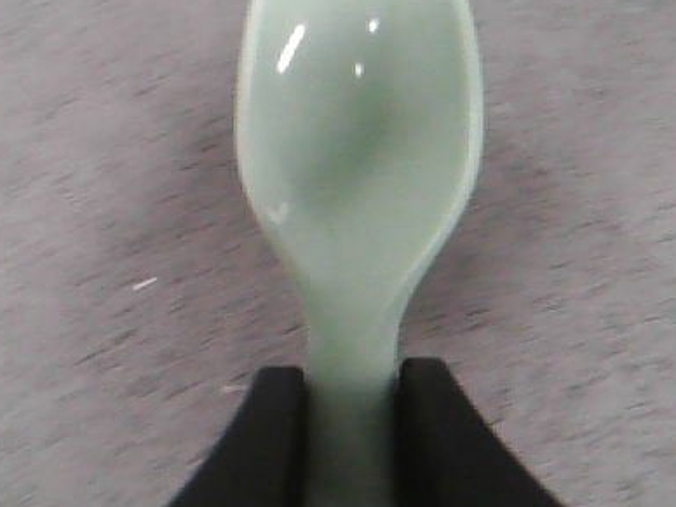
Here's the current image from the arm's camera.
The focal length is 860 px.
The camera sees the surface at <553, 53> at a depth of 0.347 metres.
The camera is separated from the surface at <136, 277> by 0.316 metres.
Measured point to point, the surface at <126, 385> and the surface at <317, 11> are 0.203 metres apart.
The direct distance between the surface at <136, 277> and the surface at <553, 53> works out to 0.187 metres.
Of the surface at <103, 445> and the surface at <251, 37>, the more distant from the viewpoint is the surface at <103, 445>.
As for the surface at <317, 11> and the surface at <126, 385>, the farther away is the surface at <126, 385>.
Taking depth into account, the surface at <103, 445> and the surface at <121, 13> are 0.164 metres apart.
